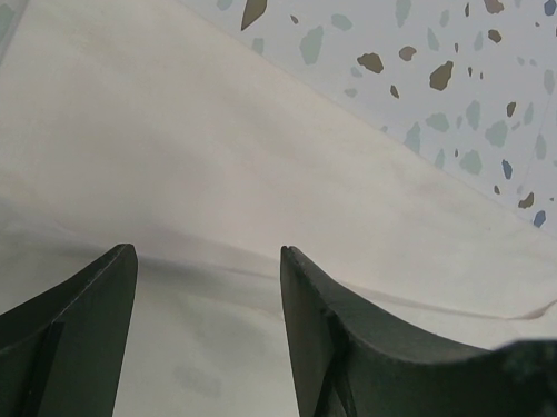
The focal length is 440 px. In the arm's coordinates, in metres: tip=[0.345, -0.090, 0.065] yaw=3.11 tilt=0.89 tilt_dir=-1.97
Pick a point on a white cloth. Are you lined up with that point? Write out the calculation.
White cloth: at (136, 127)
Going straight down, the gripper lands at: (161, 233)
Gap right in the picture ≈ -0.012 m
Gap up in the picture ≈ 0.049 m
Picture right, in the arm's axes = (cos(yaw), sin(yaw)) = (cos(3.11), sin(3.11)) = (-1.000, 0.032)
Picture up, in the arm's axes = (-sin(yaw), cos(yaw)) = (-0.032, -1.000)
Move = gap right * picture right + gap up * picture up = -0.012 * (-1.000, 0.032) + 0.049 * (-0.032, -1.000) = (0.010, -0.049) m
New position = tip + move = (0.345, -0.090) + (0.010, -0.049) = (0.355, -0.139) m
Length of the move = sqrt(0.010^2 + (-0.049)^2) = 0.050 m
Lined up (within 0.02 m)? 0.050 >= 0.02, so no
